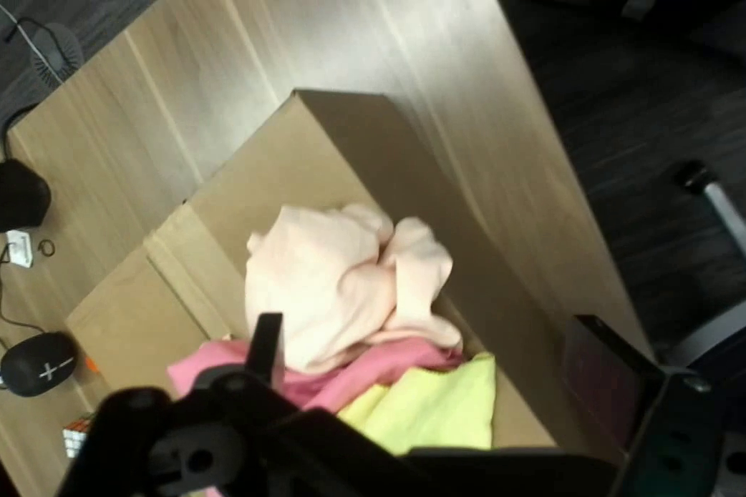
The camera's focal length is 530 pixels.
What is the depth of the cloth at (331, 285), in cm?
37.3
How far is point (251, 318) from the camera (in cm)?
38.2
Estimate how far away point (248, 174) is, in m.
0.43
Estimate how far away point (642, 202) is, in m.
1.21
